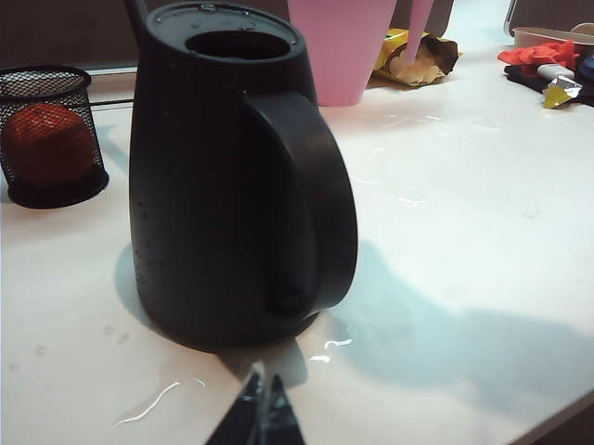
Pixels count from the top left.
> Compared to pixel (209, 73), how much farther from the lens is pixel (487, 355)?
3.5 inches
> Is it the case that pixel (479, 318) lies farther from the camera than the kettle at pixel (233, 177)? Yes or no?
Yes
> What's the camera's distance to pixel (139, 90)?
8.2 inches
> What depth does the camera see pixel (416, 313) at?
11.6 inches
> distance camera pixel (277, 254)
8.6 inches
